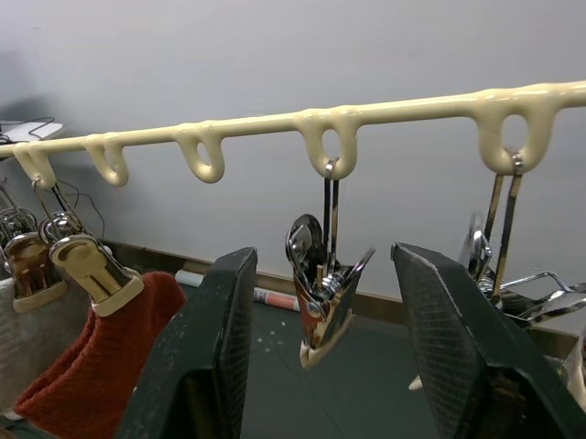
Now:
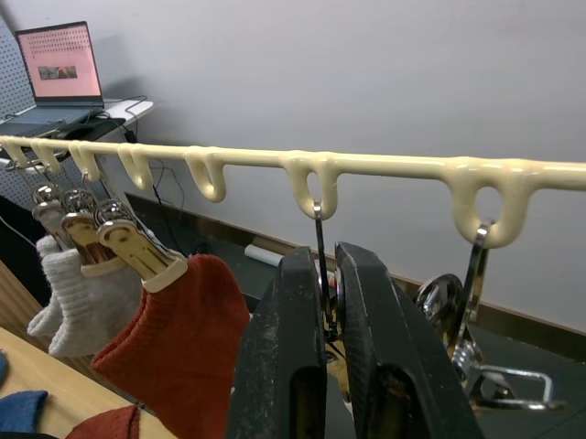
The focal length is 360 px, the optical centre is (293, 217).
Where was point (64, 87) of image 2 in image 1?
out of view
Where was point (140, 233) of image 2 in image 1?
moved
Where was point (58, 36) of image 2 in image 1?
out of view
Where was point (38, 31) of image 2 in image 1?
out of view
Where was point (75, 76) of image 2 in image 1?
out of view
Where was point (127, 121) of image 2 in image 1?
hidden
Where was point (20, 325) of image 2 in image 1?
out of view
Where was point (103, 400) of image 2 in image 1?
out of view
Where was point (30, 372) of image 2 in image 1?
out of view
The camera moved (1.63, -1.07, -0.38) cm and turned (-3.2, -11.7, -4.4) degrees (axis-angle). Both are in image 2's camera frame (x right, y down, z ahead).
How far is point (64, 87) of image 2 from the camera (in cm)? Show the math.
Same point in image 1: out of view, so can't triangulate
Depth ≈ 114.1 cm
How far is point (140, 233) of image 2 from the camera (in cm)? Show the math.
Same point in image 1: it moved, so can't triangulate
Depth ≈ 19.0 cm
